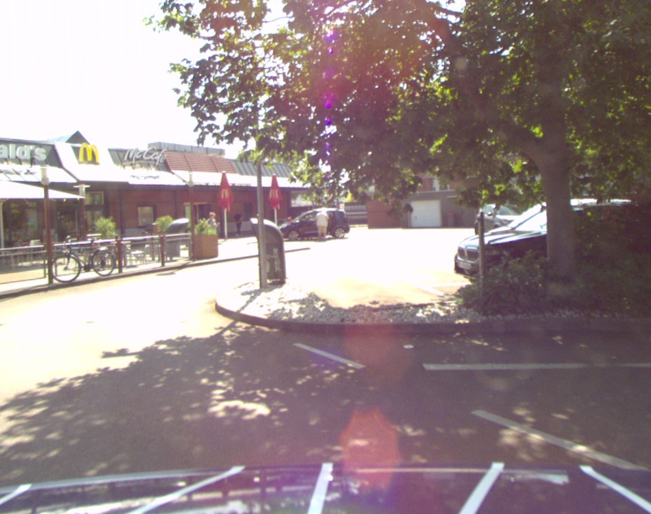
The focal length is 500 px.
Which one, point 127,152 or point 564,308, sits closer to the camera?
point 564,308

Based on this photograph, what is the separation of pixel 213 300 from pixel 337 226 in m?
17.5

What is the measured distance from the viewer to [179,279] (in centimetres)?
1400

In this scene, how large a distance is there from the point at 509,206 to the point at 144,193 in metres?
23.0

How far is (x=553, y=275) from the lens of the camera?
25.2ft

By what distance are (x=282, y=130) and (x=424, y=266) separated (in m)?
8.35

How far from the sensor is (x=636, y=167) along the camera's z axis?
8.35 metres

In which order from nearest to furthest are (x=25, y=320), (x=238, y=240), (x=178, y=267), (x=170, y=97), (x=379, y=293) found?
(x=170, y=97), (x=25, y=320), (x=379, y=293), (x=178, y=267), (x=238, y=240)

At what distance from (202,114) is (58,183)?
55.7 ft

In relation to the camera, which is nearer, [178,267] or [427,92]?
[427,92]

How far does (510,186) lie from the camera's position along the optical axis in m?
8.56

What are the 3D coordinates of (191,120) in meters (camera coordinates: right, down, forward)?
(-2.07, -2.10, 7.61)

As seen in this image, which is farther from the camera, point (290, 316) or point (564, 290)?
point (290, 316)

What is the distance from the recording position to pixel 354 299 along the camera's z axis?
10371mm

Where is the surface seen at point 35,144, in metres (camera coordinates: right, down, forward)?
(-13.25, -5.16, 22.75)

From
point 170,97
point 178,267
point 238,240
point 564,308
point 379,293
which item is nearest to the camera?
point 564,308

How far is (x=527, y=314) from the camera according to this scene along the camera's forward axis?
24.0ft

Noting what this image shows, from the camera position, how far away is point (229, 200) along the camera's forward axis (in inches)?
1097

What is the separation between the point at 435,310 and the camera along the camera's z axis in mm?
8882

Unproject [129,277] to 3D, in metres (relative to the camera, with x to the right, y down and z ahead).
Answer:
(-5.42, 0.54, 14.06)

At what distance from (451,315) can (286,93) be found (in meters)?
4.45

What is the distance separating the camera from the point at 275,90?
8.19 m

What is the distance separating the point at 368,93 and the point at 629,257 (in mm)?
5314
